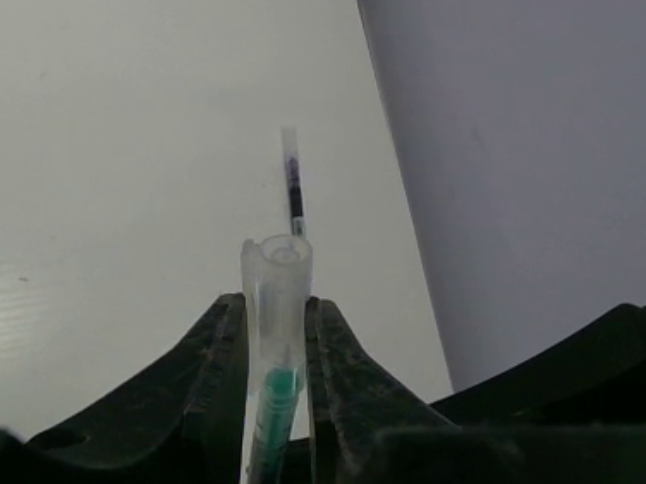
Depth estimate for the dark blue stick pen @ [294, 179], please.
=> 60 cm
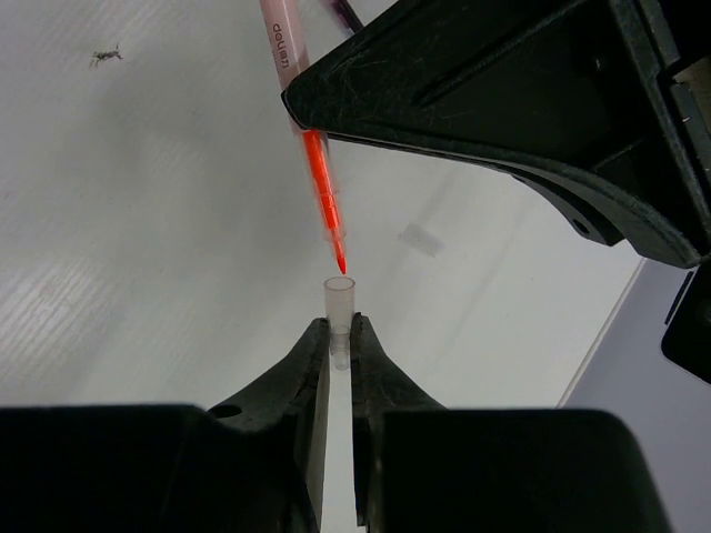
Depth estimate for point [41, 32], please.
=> 20 cm
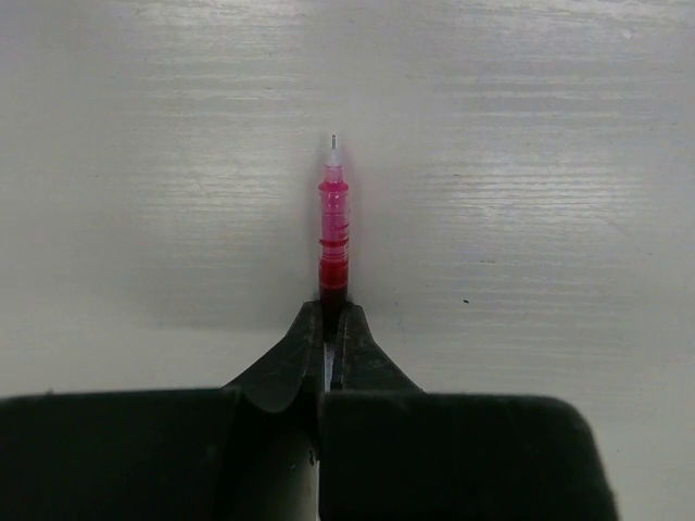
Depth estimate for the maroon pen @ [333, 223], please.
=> 13 cm
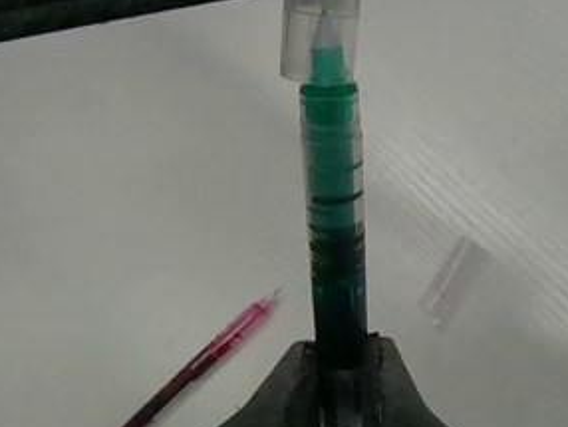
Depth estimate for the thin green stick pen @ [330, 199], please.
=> 12 cm
